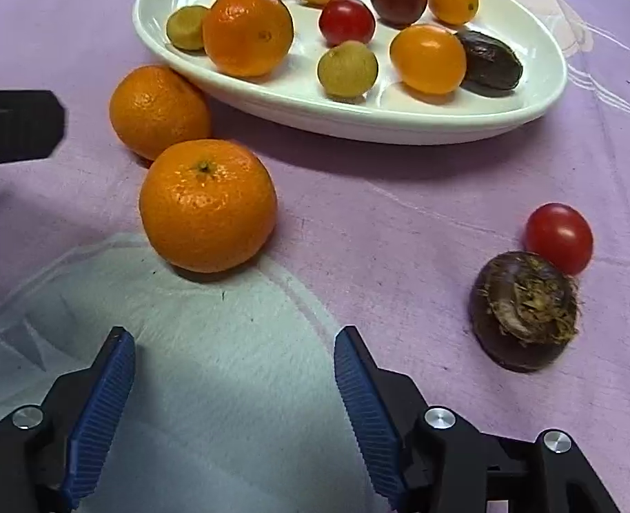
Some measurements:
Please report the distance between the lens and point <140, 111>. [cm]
14.6 cm
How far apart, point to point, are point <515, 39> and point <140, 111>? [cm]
23.7 cm
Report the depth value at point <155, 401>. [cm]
11.7 cm
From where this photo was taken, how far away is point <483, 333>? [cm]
13.0 cm
